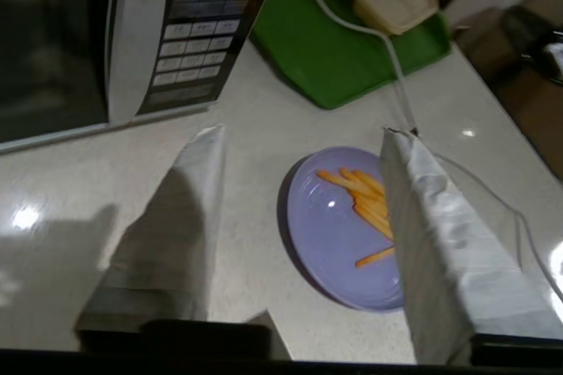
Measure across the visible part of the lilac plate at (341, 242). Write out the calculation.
Real span ≈ 18.0 cm
Endpoints: (325, 149), (353, 308)
Apparent span = √((353 − 325)² + (308 − 149)²) = 161 px
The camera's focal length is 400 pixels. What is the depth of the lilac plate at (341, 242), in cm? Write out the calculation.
Distance from the camera = focal length × real span / apparent span = 400 × 18.0 / 161 = 44.7 cm
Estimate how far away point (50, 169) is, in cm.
38.0
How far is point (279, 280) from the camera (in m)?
0.407
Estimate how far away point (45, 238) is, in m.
0.349
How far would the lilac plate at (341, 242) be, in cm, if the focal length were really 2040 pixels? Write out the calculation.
Distance from the camera = focal length × real span / apparent span = 2040 × 18.0 / 161 = 228.1 cm
